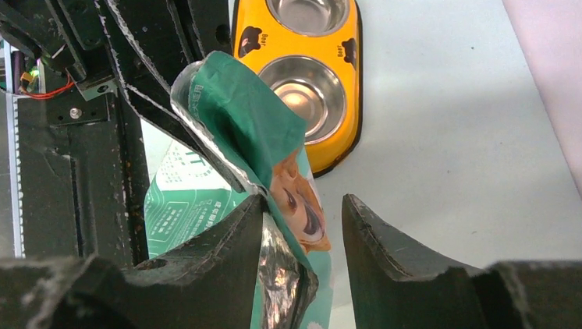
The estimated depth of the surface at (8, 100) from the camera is 18 inches.
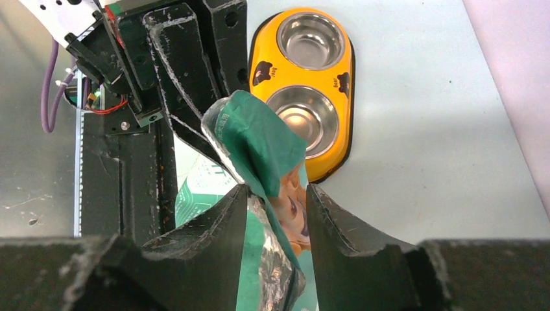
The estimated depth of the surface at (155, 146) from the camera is 19 inches.
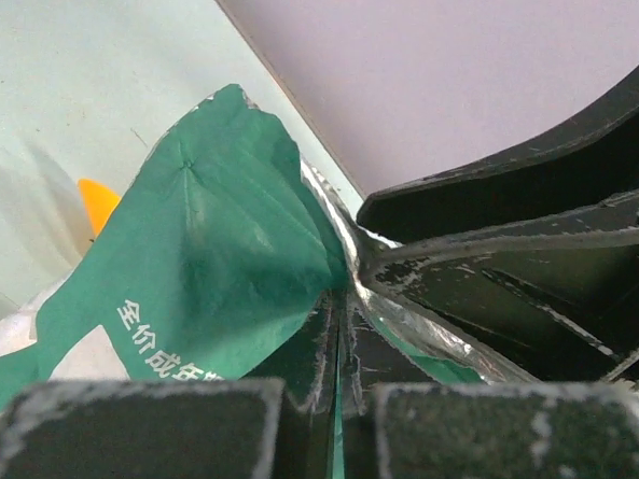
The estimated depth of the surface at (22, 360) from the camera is 7 inches.
